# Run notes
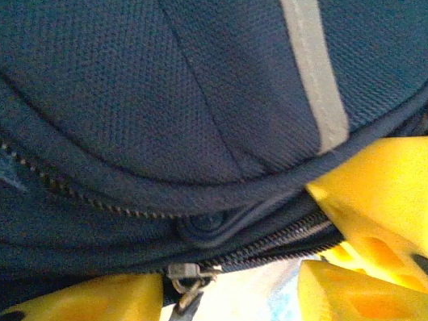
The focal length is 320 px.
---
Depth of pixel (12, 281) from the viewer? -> About 2.8 inches.
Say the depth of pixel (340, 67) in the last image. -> About 2.8 inches.
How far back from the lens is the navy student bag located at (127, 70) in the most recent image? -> About 2.5 inches.
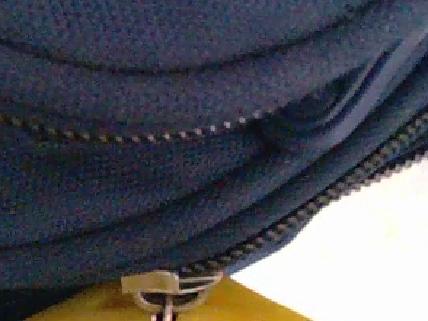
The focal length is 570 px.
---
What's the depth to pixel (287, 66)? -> About 2.4 inches.
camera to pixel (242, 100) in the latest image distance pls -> About 2.4 inches.
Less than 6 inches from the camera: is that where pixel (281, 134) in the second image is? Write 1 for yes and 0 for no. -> 1
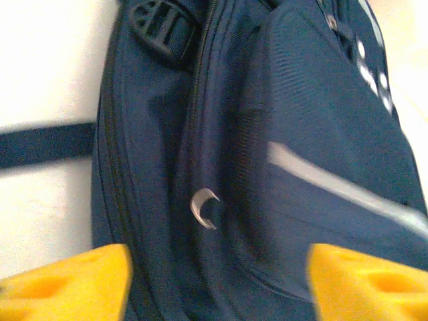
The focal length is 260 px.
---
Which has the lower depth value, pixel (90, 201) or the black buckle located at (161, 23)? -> Pixel (90, 201).
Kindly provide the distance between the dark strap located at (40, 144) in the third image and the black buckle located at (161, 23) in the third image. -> About 4.4 inches.
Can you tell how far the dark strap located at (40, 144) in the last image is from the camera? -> About 6.0 inches.
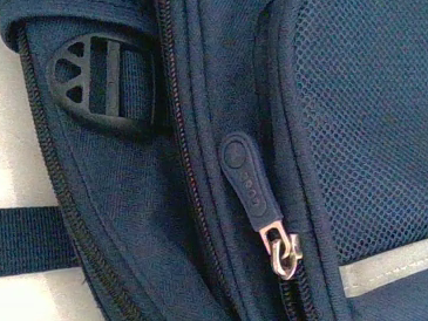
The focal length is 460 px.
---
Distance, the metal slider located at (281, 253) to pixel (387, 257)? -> About 1.4 inches.
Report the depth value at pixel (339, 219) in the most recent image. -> About 5.2 inches.
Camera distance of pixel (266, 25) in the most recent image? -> About 5.8 inches.
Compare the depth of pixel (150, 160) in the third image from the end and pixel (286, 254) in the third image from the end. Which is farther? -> Pixel (286, 254) in the third image from the end.
